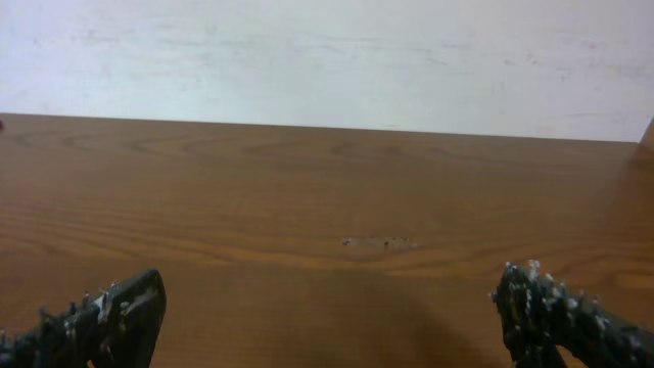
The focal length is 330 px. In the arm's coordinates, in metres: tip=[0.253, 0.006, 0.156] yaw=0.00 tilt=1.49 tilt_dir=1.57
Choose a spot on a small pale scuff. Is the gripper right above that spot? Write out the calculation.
Small pale scuff: at (380, 243)
Where the gripper would land: below the picture
Offset right in the picture ~ 0.060 m
Offset up in the picture ~ 0.212 m
Picture right, in the arm's axes = (cos(yaw), sin(yaw)) = (cos(0.00), sin(0.00)) = (1.000, 0.000)
Picture up, in the arm's axes = (-sin(yaw), cos(yaw)) = (0.000, 1.000)
Move = offset right * picture right + offset up * picture up = 0.060 * (1.000, 0.000) + 0.212 * (0.000, 1.000) = (0.060, 0.212) m
Target = tip + move = (0.253, 0.006) + (0.060, 0.212) = (0.313, 0.218) m
Distance to move = sqrt(0.060**2 + 0.212**2) = 0.220 m
Lined up (within 0.02 m)? 0.220 >= 0.02, so no
